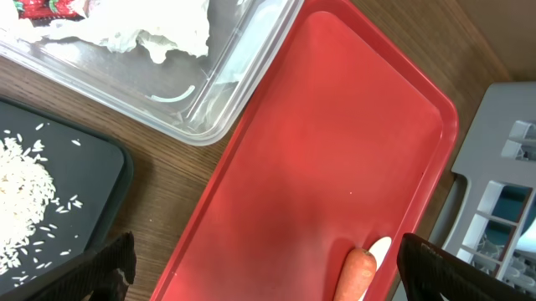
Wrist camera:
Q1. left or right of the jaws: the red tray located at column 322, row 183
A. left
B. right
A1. B

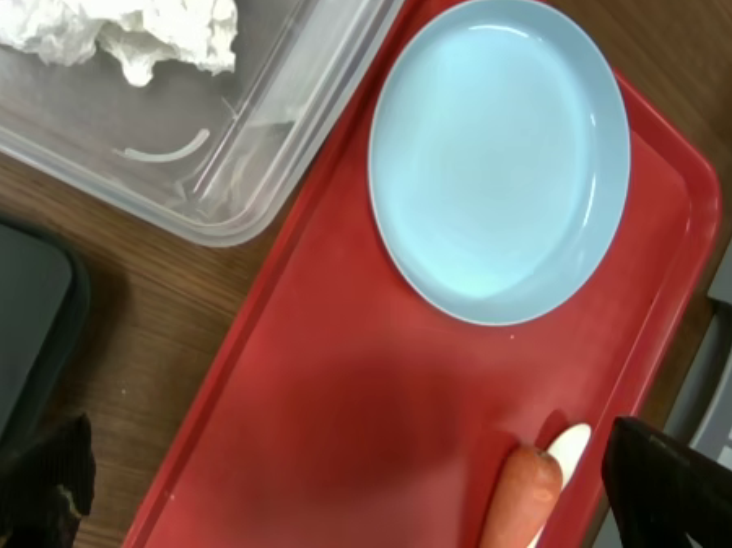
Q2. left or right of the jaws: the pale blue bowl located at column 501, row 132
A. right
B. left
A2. A

